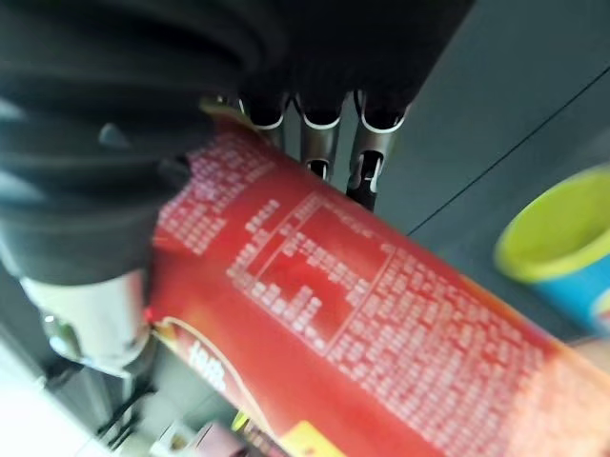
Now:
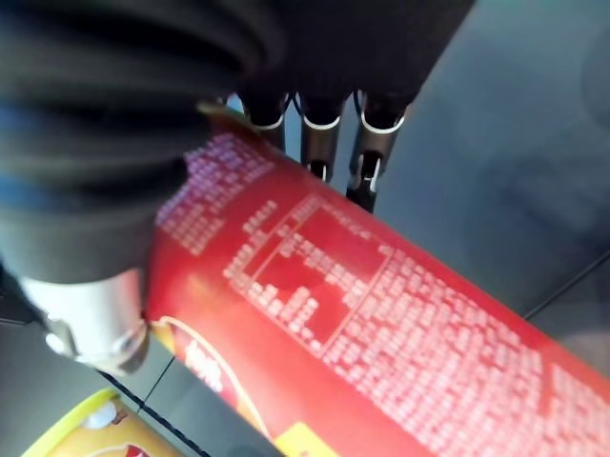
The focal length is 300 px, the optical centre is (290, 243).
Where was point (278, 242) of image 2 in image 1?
moved
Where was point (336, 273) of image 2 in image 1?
moved
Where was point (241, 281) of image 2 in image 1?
moved
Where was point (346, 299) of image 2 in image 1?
moved
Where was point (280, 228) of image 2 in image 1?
moved
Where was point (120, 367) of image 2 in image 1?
on the gripper
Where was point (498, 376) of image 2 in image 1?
moved
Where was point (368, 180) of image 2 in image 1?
on the gripper
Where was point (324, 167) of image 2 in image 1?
on the gripper
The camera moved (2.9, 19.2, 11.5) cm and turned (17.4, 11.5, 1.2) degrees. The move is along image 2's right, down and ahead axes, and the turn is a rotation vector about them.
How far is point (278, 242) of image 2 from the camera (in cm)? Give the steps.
Same point in image 1: it moved, so can't triangulate
Depth by eye: about 8.0 cm
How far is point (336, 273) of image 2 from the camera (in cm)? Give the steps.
Same point in image 1: it moved, so can't triangulate
Depth by eye: about 7.8 cm
